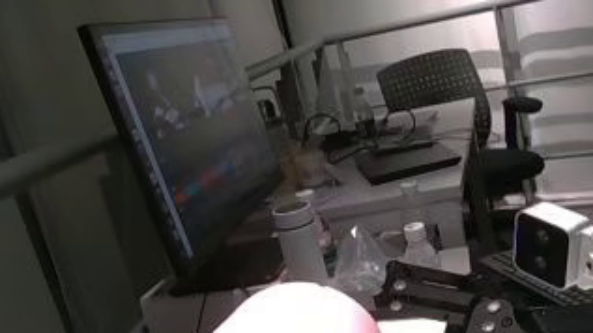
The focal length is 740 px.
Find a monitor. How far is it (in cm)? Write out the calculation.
Pixel: (178, 141)
Edge pixels: (150, 22), (232, 229)
Apparent size = √((232 − 150)² + (229 − 22)²) = 223 px
Real size ≈ 37.0 cm
Depth = focal length × real size / apparent size = 740 × 37.0 / 223 = 122.8 cm
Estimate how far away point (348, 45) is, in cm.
340.4
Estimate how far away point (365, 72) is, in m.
3.415
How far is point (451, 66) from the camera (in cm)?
308.4
